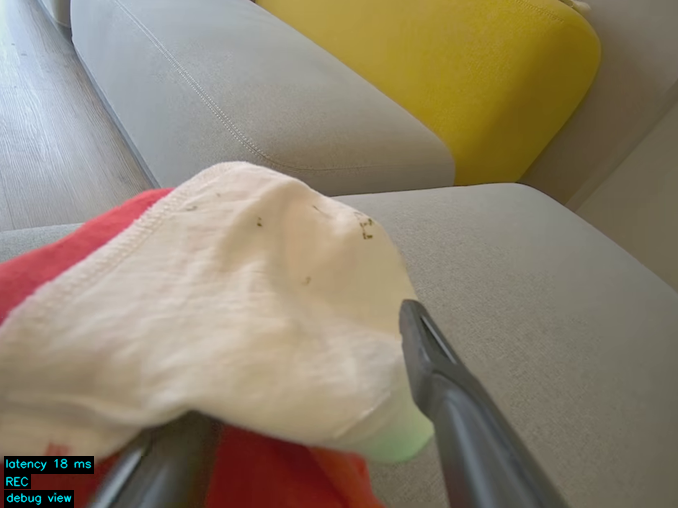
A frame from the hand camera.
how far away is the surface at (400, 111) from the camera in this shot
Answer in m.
0.785 meters
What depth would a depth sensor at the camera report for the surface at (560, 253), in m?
0.555 meters
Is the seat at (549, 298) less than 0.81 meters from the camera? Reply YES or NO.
YES
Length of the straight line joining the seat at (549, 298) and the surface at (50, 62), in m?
1.536 meters
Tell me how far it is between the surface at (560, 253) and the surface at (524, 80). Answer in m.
0.392 meters
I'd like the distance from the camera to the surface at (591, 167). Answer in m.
0.893 meters
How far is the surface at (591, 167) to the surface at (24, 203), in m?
1.283 meters
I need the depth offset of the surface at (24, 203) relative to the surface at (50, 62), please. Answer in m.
-0.416 meters
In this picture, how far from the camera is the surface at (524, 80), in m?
0.729 meters
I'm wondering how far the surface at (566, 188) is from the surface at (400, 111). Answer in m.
0.496 meters
